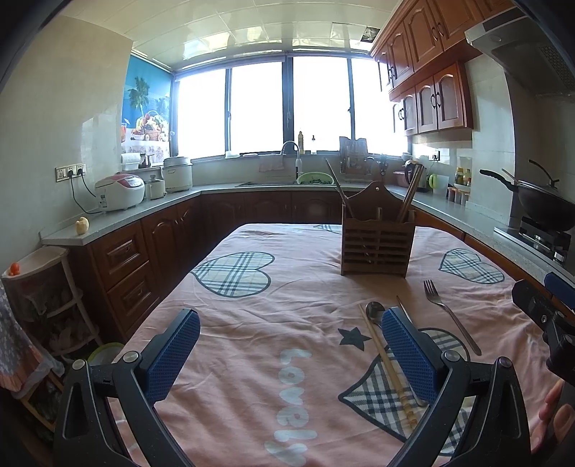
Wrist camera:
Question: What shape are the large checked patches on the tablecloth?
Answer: Heart-shaped

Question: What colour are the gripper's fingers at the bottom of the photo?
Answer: Black

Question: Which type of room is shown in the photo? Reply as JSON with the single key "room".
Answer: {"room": "kitchen"}

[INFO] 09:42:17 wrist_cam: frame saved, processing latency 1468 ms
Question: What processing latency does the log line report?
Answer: The log line reports a processing latency of 1468 ms.

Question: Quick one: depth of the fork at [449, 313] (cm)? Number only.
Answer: 25.8

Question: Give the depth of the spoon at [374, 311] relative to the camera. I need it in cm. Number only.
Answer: 28.9

